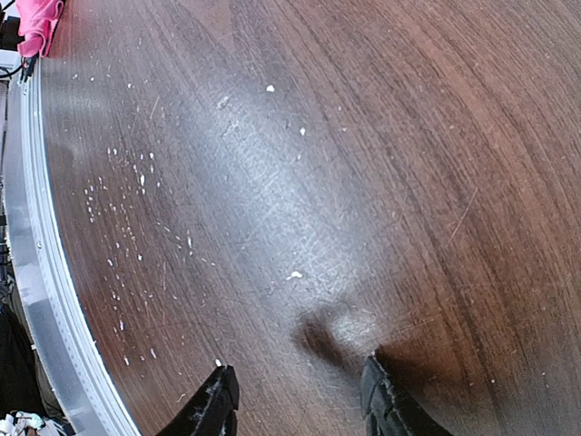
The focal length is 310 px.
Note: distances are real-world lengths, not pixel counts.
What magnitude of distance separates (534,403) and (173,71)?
20.1 centimetres

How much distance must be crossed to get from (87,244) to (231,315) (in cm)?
16.1

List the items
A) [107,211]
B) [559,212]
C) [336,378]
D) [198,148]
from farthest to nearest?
[107,211], [198,148], [336,378], [559,212]

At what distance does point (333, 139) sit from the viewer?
0.094 metres

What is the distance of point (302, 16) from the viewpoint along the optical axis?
95 mm

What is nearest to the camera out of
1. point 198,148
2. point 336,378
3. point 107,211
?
point 336,378

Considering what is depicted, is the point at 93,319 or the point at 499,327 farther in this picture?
the point at 93,319

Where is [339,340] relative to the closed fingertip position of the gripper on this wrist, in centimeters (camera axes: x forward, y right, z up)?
(0.7, 1.4, 1.2)

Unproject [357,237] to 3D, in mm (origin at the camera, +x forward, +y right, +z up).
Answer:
(93, 19, -7)

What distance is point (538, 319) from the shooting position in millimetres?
65

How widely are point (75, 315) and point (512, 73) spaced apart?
1.213 ft

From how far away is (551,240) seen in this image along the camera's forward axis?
6.3cm

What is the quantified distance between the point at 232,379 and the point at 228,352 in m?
0.044

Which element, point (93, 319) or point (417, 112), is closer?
point (417, 112)

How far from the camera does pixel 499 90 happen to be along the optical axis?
0.066 meters

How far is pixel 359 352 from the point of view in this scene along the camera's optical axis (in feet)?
0.315

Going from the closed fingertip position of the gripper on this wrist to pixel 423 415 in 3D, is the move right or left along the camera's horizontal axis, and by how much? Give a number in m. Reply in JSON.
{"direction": "right", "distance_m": 0.029}

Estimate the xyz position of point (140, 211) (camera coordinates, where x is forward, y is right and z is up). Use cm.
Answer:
(15.5, -8.5, 0.3)

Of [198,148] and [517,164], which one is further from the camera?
[198,148]

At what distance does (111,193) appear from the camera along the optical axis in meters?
0.174

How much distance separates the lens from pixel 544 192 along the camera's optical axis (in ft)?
0.207

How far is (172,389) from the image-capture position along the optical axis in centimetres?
16.3

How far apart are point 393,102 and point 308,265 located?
5.9cm

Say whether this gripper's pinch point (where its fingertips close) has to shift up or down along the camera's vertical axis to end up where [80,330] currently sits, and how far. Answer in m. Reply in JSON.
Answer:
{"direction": "down", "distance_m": 0.063}

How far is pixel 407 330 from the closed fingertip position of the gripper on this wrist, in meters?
0.039

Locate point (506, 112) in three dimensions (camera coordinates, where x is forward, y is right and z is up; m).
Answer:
(0.066, 0.057, 0.028)

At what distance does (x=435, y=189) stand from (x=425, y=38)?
0.148 feet
